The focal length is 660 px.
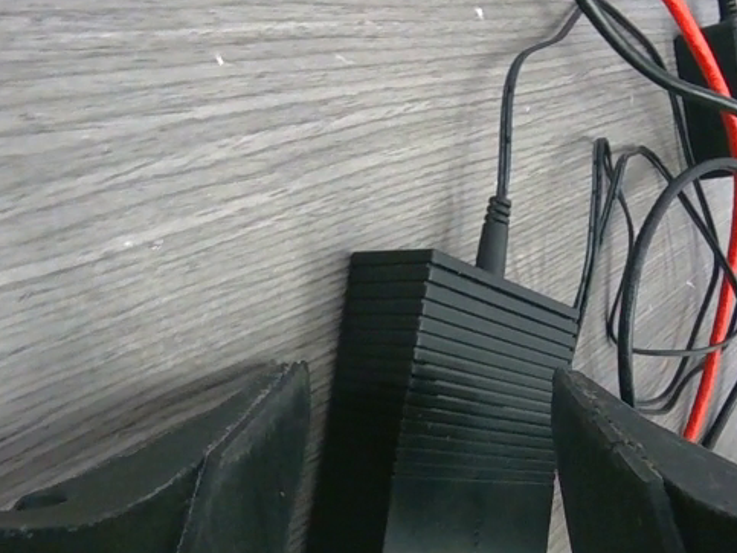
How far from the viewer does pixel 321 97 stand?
0.163 metres

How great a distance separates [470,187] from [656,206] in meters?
0.095

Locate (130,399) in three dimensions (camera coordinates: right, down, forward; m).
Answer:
(-0.045, 0.023, 0.129)

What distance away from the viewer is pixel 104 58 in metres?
0.130

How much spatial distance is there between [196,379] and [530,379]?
85mm

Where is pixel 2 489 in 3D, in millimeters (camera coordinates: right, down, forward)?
(-60, 36, 114)

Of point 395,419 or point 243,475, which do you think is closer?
point 243,475

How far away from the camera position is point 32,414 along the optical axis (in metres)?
0.118

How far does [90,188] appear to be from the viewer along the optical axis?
0.416 feet

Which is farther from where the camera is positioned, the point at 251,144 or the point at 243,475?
the point at 251,144

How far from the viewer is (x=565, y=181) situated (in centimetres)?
23.5

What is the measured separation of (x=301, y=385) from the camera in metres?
0.143

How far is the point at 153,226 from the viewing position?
0.439 ft

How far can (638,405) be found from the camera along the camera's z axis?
10.23 inches

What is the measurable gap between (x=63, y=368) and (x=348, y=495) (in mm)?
64

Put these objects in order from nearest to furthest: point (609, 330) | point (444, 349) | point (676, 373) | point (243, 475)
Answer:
point (243, 475), point (444, 349), point (609, 330), point (676, 373)

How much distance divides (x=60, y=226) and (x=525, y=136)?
14.9 centimetres

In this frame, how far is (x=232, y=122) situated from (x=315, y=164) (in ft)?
0.074

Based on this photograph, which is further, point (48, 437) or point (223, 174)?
point (223, 174)

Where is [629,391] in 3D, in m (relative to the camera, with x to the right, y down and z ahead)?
(0.098, 0.043, 0.238)

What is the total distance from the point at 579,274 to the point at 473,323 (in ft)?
0.327

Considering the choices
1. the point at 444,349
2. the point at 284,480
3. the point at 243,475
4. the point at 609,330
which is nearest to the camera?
the point at 243,475

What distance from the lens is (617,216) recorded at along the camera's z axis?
0.260m
